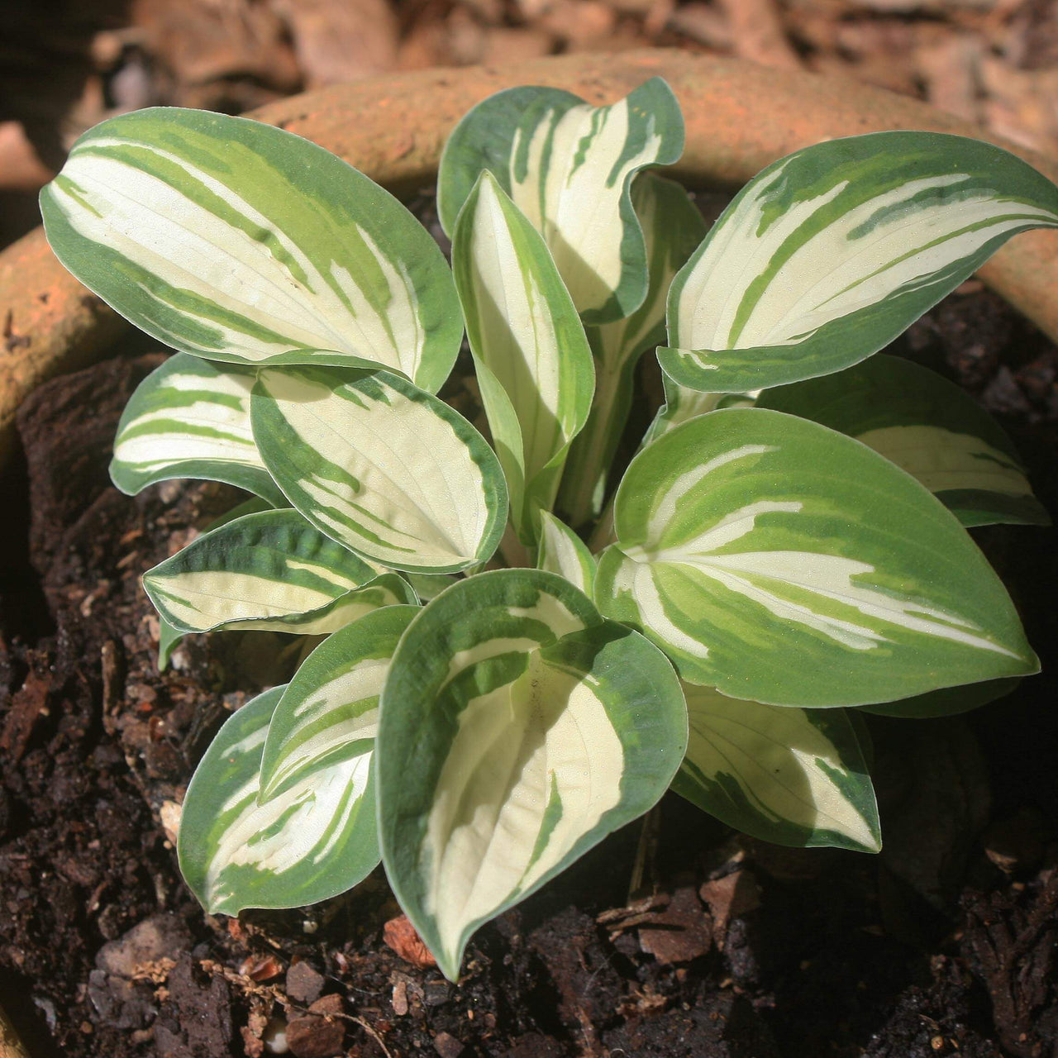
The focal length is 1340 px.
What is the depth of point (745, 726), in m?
0.22
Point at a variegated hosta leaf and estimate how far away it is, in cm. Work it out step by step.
Position in the image: (802, 567)
Edge pixels: (618, 503), (1037, 662)
Size in the image = √((1037 − 618)² + (662 − 503)²) = 448 px
Actual size ≈ 6.3 cm
Distance from the camera = focal length × actual size ÷ size in the image = 1340 × 6.3 ÷ 448 = 18.8 cm
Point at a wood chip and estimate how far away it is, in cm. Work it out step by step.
Position in the image: (730, 900)
Edge pixels: (713, 940), (746, 871)
Size in the image = √((746 − 713)² + (940 − 871)²) = 76 px
Actual size ≈ 1.3 cm
Distance from the camera = focal length × actual size ÷ size in the image = 1340 × 1.3 ÷ 76 = 22.9 cm
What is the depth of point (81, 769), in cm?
24.4
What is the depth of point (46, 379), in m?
0.26
